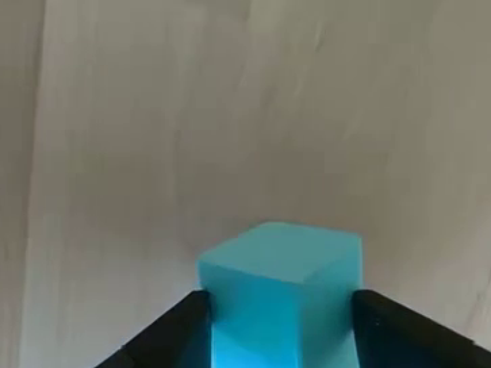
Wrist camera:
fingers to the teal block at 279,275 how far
1.9 cm, roughly.
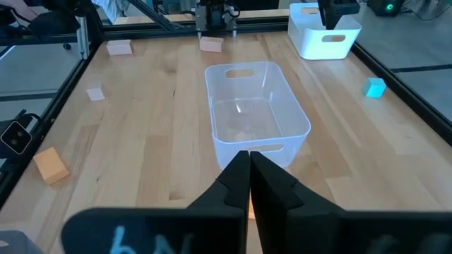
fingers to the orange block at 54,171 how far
36.2 cm, roughly.
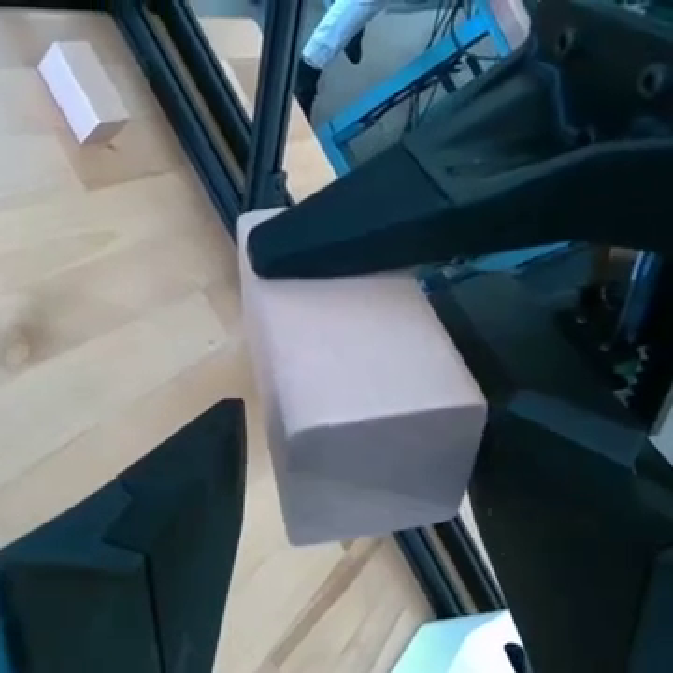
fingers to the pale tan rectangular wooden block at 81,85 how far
38.9 cm, roughly.
